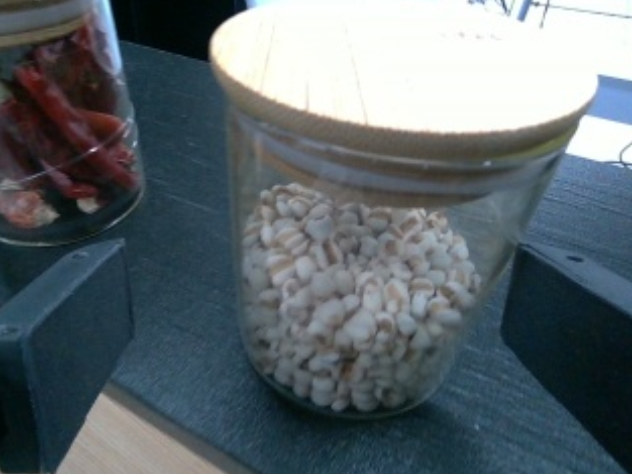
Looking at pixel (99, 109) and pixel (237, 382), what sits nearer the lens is pixel (237, 382).
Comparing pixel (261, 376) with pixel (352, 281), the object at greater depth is pixel (261, 376).
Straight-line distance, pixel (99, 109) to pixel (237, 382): 4.1 inches.
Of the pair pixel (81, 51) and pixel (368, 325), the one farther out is pixel (81, 51).
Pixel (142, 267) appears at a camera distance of 6.0 inches.
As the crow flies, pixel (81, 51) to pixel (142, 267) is 2.9 inches.
